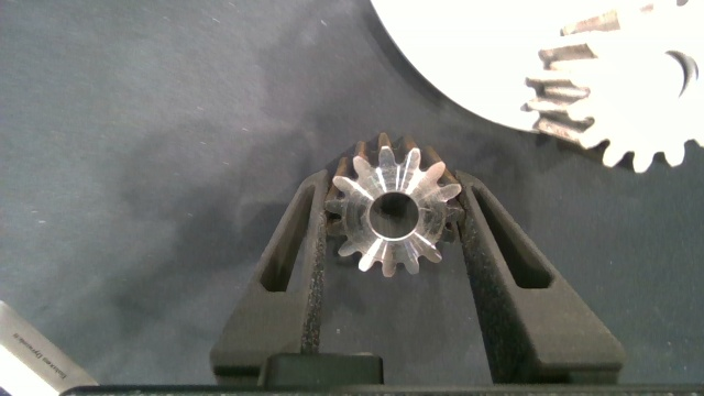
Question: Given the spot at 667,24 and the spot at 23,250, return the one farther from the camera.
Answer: The farther one is the spot at 23,250.

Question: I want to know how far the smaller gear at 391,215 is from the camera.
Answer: 110 mm or so.

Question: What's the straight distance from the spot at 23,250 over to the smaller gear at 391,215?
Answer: Roughly 154 mm.

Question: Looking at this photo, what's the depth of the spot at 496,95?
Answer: The camera is 111 mm from the spot at 496,95.

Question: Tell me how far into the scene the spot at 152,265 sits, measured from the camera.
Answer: Somewhere near 146 mm.

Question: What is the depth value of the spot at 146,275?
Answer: Estimated at 148 mm.

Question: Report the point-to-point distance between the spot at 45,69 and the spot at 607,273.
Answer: Around 218 mm.

